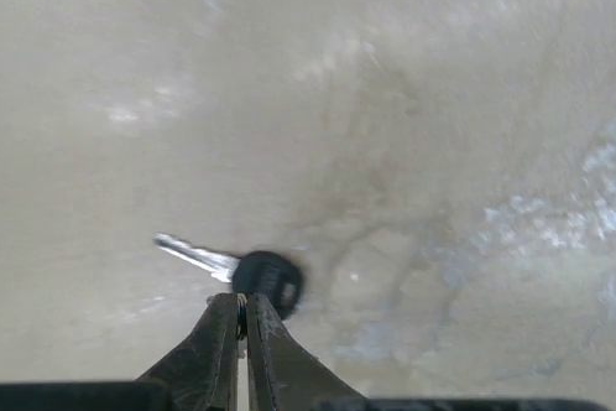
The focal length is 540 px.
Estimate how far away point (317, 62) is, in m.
0.192
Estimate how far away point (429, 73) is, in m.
0.185
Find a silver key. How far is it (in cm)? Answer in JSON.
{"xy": [217, 263], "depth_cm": 21.8}
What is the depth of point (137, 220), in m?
0.222
